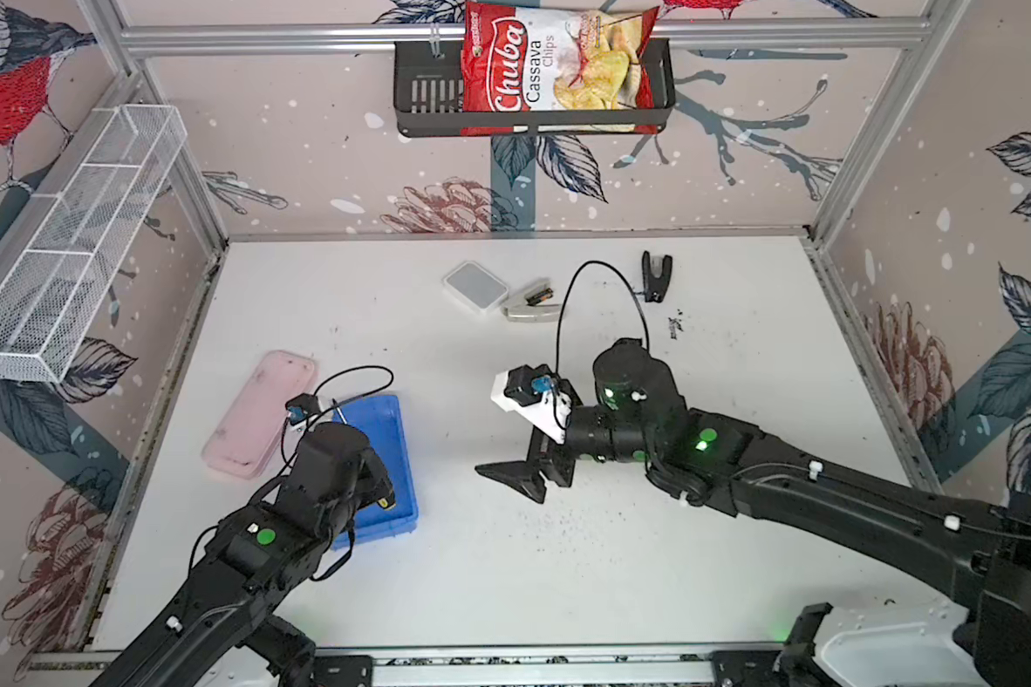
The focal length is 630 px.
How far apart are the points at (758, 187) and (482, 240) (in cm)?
53.7
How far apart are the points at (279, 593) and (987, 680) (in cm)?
55.3
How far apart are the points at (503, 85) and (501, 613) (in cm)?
70.8
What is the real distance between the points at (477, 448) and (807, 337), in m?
0.597
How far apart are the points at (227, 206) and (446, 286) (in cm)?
46.4
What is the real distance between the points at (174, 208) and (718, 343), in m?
0.996
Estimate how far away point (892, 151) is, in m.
1.079
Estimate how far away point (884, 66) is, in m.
1.003
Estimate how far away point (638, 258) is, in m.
1.186
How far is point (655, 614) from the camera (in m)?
0.807
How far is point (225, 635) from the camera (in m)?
0.508
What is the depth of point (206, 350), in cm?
109.2
